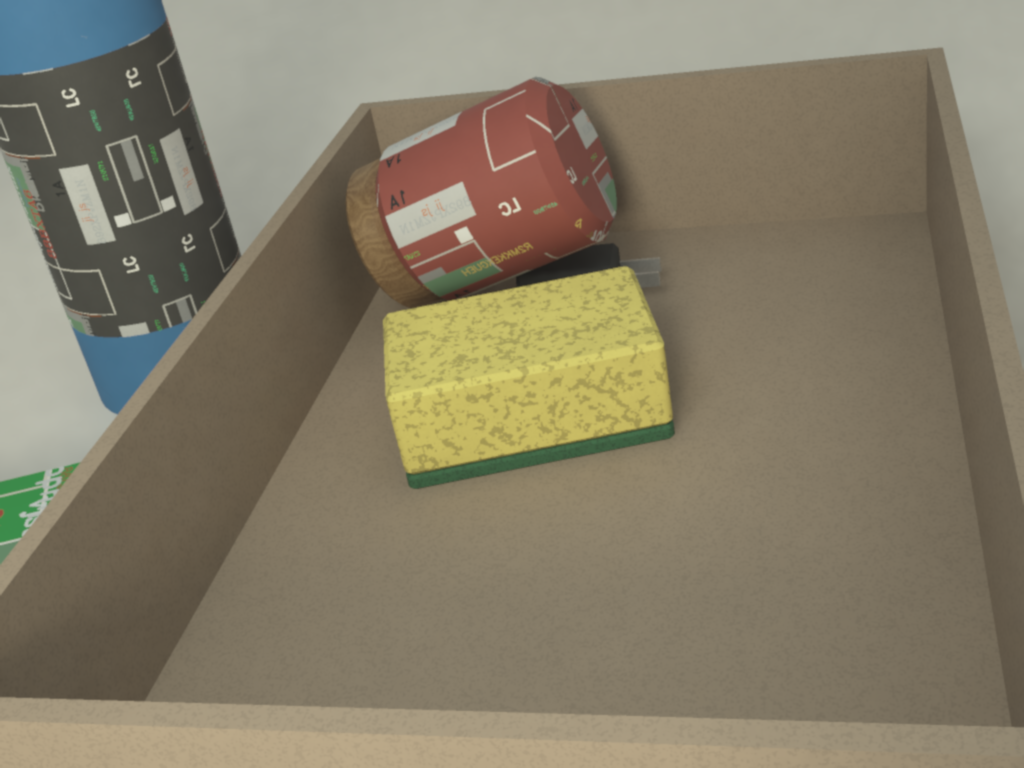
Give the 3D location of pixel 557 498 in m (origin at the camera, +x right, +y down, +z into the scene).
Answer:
(0.016, 0.039, 0.439)

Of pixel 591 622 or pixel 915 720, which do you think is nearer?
pixel 915 720

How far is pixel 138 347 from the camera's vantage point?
518 mm

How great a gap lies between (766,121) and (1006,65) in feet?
0.74

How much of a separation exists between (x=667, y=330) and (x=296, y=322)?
149 mm

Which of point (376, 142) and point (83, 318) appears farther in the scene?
point (376, 142)

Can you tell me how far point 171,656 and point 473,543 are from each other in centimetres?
10.2

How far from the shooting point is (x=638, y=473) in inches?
17.44

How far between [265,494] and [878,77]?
30.7cm

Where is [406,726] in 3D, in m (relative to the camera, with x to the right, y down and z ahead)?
(-0.022, 0.070, 0.263)

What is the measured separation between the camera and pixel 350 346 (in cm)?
55.5

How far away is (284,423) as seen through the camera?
0.49 metres

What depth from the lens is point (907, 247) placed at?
546 mm

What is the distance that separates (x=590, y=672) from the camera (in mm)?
367

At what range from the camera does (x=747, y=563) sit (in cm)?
39.5

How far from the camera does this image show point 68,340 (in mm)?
613

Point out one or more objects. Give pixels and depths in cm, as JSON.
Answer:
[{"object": "sponge", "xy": [525, 377], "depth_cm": 43.7}]

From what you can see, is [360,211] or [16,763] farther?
[360,211]
